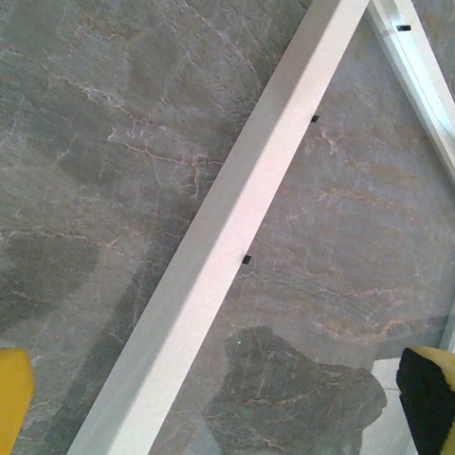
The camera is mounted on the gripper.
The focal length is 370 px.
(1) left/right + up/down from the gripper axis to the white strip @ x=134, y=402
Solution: It's 0.030 metres left and 0.051 metres down in the gripper's frame.
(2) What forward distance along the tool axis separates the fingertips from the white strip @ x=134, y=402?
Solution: About 0.030 metres, forward only.
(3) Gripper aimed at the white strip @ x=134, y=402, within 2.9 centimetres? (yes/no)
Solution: No
